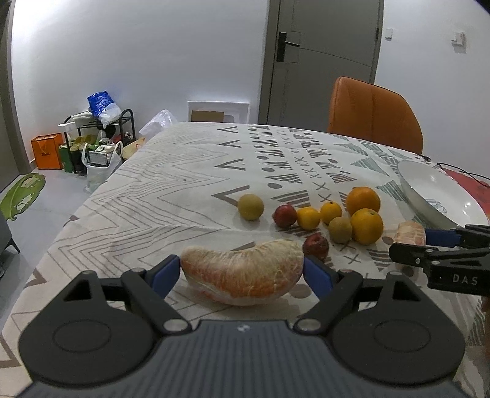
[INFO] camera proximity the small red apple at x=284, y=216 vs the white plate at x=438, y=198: the small red apple
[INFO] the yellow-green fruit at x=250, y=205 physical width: 26 mm
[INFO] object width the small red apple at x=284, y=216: 23 mm
